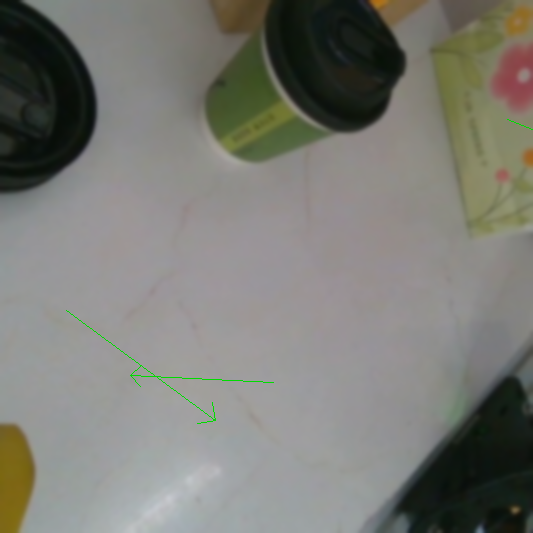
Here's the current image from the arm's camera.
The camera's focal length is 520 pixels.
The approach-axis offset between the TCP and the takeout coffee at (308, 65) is 0.212 metres.
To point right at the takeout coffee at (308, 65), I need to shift 0.010 metres right and 0.045 metres up.
